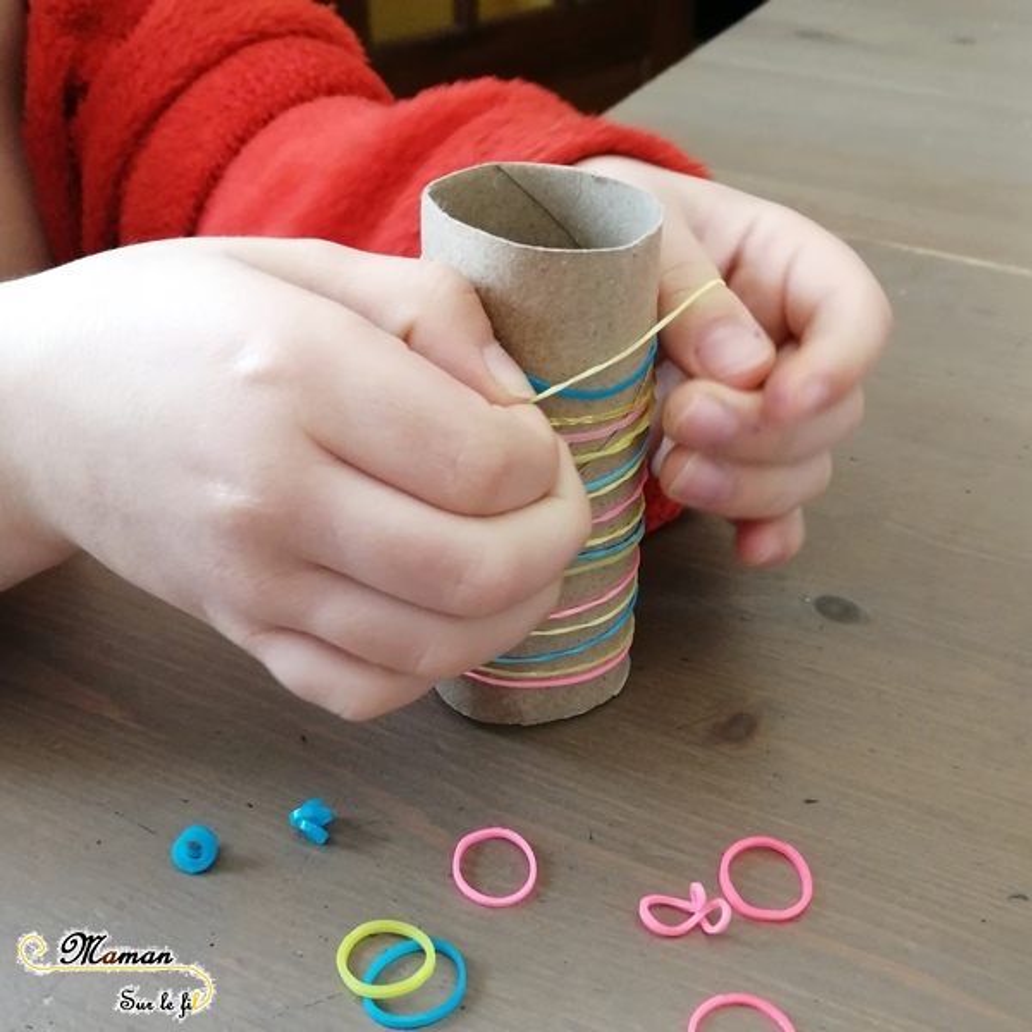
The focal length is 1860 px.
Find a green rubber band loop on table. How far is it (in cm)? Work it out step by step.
Position in the image: (389, 986)
Edges: (337, 962), (436, 955)
Apparent size = √((436 - 337)² + (962 - 955)²) = 99 px
Real size ≈ 1.8 cm
Distance from the camera = focal length × real size / apparent size = 1860 × 1.8 / 99 = 33.8 cm
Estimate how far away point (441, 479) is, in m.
0.339
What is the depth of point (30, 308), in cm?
37.4
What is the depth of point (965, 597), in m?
0.431
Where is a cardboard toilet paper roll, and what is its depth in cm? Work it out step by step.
Position in the image: (561, 329)
Edges: (551, 169), (582, 711)
Apparent size = √((582 - 551)² + (711 - 169)²) = 543 px
Real size ≈ 10.8 cm
Distance from the camera = focal length × real size / apparent size = 1860 × 10.8 / 543 = 37.0 cm
